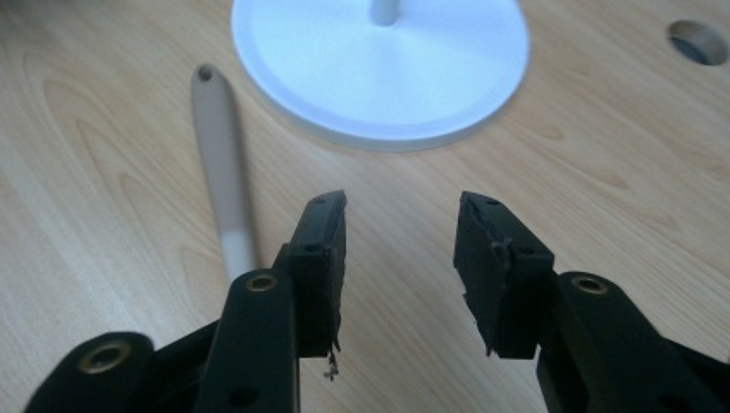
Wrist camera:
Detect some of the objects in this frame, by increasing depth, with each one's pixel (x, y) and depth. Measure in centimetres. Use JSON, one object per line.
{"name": "beige utensil handle", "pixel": [216, 121], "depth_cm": 21.3}
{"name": "white round stand", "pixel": [371, 74], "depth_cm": 24.0}

